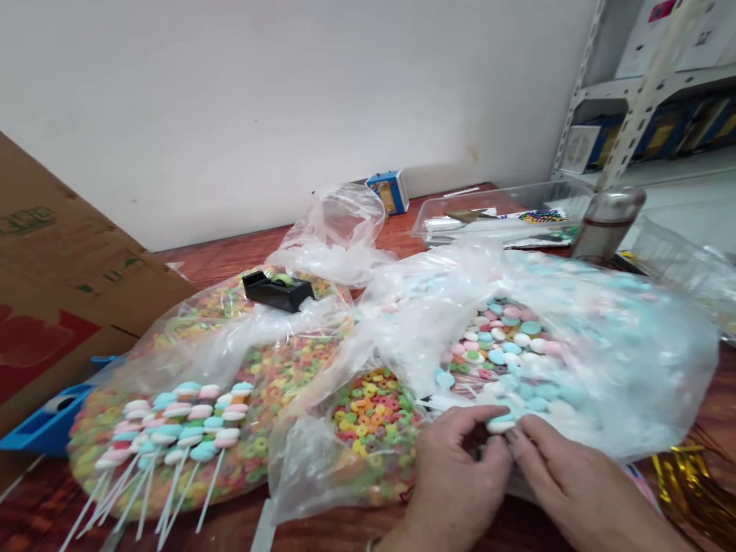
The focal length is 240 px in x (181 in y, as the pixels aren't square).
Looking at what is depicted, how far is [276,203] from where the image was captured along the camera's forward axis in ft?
3.985

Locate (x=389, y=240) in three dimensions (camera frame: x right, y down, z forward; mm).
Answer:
(68, -158, 803)

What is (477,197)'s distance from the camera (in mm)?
757

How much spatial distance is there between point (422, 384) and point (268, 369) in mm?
239

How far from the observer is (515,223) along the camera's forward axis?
57.7 cm

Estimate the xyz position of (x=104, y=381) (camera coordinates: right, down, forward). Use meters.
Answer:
(-0.500, 0.264, 0.448)

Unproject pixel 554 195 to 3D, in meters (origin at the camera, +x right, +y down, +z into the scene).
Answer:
(0.502, -0.289, 0.657)

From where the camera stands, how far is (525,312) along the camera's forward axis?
392 mm

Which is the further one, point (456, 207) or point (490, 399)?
point (456, 207)

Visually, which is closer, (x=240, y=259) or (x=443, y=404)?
(x=443, y=404)

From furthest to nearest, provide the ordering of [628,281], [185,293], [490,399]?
1. [185,293]
2. [628,281]
3. [490,399]

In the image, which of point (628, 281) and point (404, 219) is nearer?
point (628, 281)

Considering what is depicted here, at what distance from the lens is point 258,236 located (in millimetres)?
1171

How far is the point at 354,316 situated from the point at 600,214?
478 millimetres

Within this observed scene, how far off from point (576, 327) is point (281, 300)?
0.491m

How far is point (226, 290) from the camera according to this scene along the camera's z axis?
54.1 centimetres

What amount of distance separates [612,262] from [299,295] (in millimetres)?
625

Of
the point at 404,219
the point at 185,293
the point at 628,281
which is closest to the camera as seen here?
the point at 628,281

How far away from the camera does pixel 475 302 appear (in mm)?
395

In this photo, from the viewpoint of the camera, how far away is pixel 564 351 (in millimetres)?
322

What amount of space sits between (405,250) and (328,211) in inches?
10.61

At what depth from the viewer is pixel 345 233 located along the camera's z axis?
0.693 m

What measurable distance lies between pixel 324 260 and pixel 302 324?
6.64 inches
